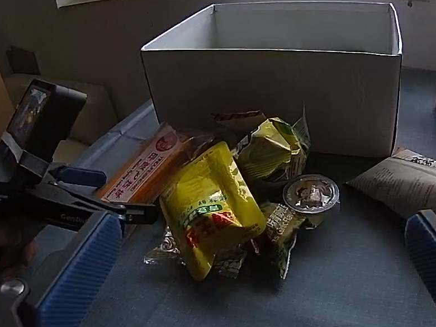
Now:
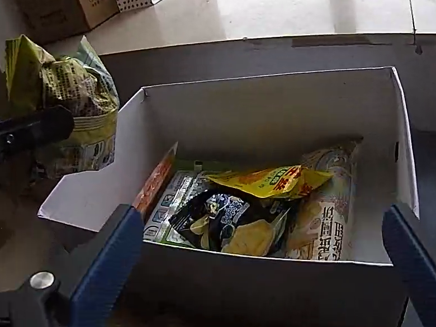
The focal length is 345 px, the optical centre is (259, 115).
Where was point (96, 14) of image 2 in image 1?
out of view
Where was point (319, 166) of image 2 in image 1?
hidden
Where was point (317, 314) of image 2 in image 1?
[338, 120]
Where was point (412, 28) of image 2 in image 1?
out of view
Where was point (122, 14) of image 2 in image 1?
out of view
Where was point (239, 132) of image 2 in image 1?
[279, 43]
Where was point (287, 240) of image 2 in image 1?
hidden
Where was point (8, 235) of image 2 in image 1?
hidden
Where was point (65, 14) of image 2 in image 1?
out of view
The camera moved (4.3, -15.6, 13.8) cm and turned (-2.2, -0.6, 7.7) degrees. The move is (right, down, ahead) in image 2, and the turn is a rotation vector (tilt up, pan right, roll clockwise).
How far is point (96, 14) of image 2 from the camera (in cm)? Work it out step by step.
In image 1: out of view, so can't triangulate
Estimated depth: about 72.2 cm
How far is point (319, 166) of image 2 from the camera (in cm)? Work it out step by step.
In image 1: hidden, so can't triangulate
Estimated depth: about 32.6 cm
